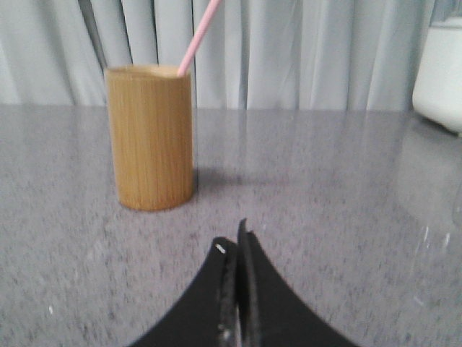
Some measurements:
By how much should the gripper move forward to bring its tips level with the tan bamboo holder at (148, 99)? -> 21.8 cm.
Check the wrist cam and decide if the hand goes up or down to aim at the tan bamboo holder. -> Up.
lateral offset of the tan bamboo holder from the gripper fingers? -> 7.6 cm left.
